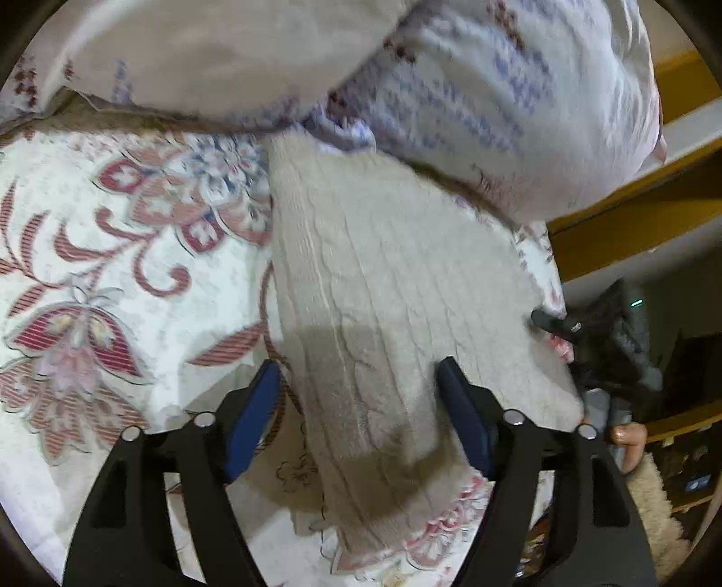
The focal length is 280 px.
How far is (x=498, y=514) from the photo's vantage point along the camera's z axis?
41mm

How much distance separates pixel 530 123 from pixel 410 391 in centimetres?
24.7

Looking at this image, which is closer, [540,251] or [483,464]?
[483,464]

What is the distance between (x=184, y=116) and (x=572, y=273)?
190.4 centimetres

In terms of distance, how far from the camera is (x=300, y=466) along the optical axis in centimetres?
11.5

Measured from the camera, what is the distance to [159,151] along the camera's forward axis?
115 mm

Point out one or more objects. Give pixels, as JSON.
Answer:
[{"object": "cream cable-knit garment", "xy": [387, 290]}, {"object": "floral bedspread", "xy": [113, 270]}]

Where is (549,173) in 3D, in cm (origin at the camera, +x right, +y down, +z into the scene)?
(21.3, -13.6, 23.4)

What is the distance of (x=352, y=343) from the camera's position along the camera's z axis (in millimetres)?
113

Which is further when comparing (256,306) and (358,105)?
(358,105)

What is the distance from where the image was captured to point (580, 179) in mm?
226

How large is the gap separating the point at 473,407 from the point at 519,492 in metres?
0.041

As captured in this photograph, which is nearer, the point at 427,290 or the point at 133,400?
the point at 133,400

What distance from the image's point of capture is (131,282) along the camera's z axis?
0.313 ft

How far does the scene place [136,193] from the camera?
0.104 metres

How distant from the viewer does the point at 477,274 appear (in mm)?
209

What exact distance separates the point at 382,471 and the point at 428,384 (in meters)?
0.046

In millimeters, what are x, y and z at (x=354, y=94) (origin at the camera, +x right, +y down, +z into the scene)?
(-3, -151, 170)
